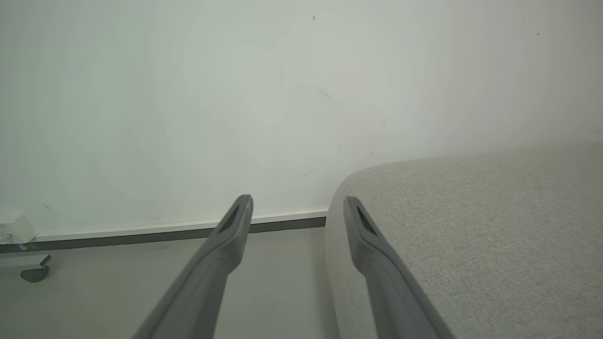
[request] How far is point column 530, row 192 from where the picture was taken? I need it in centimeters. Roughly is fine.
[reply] 28
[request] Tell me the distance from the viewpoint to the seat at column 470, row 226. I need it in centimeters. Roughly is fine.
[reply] 25
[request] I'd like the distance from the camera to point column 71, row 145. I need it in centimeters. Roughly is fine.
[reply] 59
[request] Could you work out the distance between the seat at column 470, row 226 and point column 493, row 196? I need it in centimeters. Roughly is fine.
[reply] 7
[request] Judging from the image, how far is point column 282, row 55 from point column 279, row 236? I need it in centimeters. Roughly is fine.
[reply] 53
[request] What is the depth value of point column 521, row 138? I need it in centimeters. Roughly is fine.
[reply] 65
